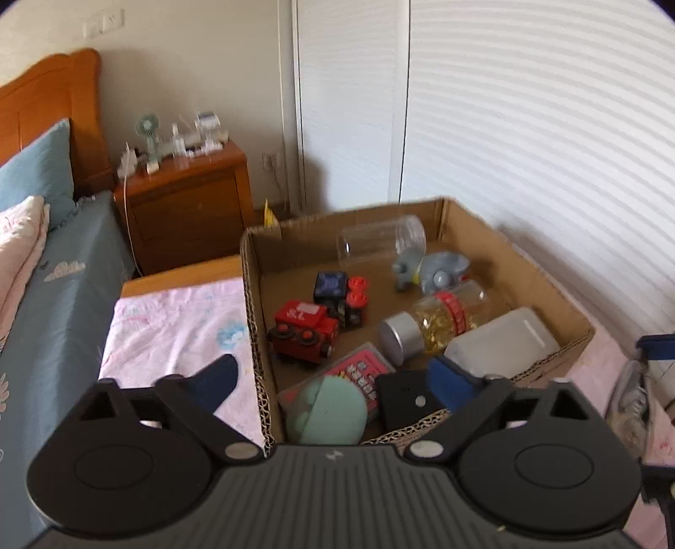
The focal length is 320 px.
<question>Locate a red card pack with one point. Write "skip" for anything that's not in the picture.</question>
<answer>x=358, y=370</answer>
<question>How much further away from here is the point at x=294, y=103 than the point at x=275, y=402 (millimetres)? Just the number.</question>
<answer>1054</answer>
<question>Depth to the point at x=598, y=302, please. (Unit: millimetres) Just the number.</question>
<answer>381</answer>
<question>Range to the red toy train (millimetres)? Just the number. Write "skip" for anything that's not in the picture.</question>
<answer>237</answer>
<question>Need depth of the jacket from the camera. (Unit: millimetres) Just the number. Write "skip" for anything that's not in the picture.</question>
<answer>skip</answer>
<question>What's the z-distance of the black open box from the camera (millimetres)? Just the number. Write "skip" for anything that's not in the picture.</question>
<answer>skip</answer>
<question>Less than 100 mm between the lens and the frosted white container? Answer yes or no. Write "skip" for anything that's not in the picture.</question>
<answer>No.</answer>
